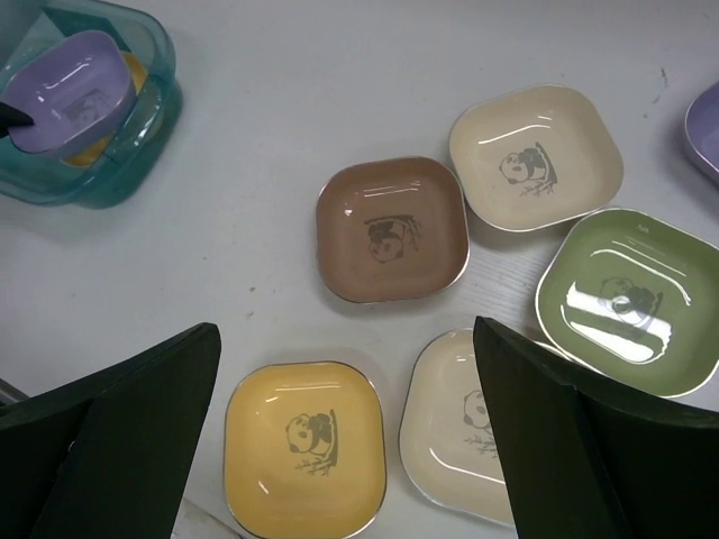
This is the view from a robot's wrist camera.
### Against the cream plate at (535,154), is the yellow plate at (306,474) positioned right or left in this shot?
left

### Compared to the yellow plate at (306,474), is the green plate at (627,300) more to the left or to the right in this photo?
right

